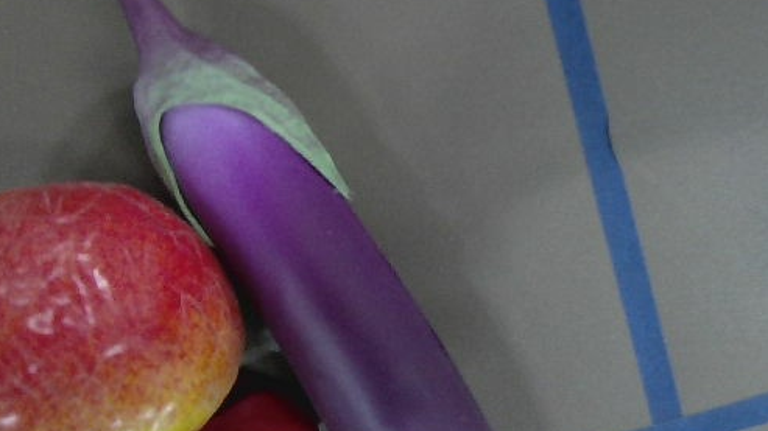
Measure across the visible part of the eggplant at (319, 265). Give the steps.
True span ≈ 3.4 cm
Edges: (256, 304), (370, 234)
Span in the image = √((370 - 256)² + (304 - 234)²) = 134 px
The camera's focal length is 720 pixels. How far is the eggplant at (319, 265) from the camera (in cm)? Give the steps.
Distance from the camera = focal length · true span / span in the image = 720 · 3.4 / 134 = 18.3 cm
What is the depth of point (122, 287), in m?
0.152
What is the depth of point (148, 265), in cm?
15.8
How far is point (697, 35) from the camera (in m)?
0.214
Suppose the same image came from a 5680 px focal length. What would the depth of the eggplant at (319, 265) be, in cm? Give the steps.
Distance from the camera = focal length · true span / span in the image = 5680 · 3.4 / 134 = 144.1 cm
